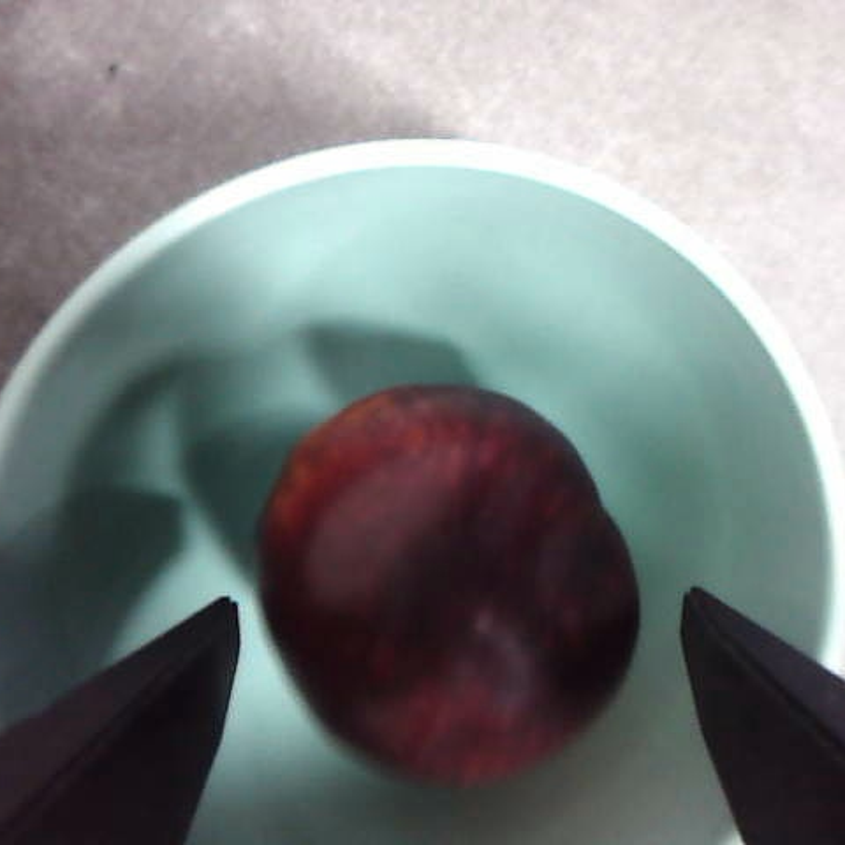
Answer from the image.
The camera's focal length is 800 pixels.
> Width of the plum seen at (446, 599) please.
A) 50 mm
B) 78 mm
A
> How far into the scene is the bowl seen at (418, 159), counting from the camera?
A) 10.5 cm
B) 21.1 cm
A
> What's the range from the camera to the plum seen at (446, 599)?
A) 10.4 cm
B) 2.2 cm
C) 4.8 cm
A
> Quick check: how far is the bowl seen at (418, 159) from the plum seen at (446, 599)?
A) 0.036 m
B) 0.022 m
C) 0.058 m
C
